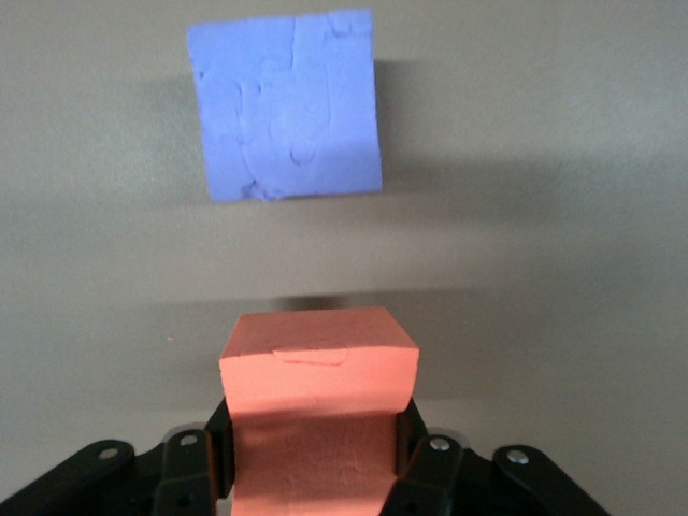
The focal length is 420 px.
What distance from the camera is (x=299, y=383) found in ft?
0.423

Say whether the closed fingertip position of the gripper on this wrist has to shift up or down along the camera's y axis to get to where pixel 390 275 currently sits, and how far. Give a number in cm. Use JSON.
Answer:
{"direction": "up", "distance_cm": 5.6}

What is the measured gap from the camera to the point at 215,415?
133 millimetres

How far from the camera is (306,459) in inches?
5.34

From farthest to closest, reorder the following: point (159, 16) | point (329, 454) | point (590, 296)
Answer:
point (590, 296) > point (159, 16) > point (329, 454)

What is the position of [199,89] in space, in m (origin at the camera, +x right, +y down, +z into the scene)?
(-0.049, -0.057, 0.137)

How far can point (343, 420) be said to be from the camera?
13.4cm

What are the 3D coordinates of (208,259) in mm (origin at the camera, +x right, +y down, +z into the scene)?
(-71, -2, 211)

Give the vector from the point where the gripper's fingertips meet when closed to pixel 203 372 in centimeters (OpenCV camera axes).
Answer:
(-6.7, -0.3, 6.0)

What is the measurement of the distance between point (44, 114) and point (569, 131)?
250mm

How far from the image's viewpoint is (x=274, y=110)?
14.0 centimetres

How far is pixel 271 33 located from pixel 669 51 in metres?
0.182

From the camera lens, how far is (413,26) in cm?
18.8

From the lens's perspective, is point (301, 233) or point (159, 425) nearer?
point (301, 233)

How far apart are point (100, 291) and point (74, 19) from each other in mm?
129

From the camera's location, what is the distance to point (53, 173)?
0.664ft

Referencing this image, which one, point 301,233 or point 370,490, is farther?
point 301,233

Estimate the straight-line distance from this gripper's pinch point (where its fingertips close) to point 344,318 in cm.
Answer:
4.1

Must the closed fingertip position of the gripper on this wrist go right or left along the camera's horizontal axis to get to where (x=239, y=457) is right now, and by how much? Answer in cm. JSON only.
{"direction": "left", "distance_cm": 2.4}

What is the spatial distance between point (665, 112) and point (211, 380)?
263mm

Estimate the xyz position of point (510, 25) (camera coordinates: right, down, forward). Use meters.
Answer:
(0.074, -0.108, 0.188)

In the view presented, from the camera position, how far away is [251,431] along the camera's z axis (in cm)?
13.1

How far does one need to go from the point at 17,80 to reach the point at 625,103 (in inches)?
11.22

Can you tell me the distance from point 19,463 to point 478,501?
0.263m

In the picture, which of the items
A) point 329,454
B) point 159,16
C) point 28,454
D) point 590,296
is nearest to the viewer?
point 329,454

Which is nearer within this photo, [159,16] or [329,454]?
[329,454]

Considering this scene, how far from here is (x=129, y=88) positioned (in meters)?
0.194
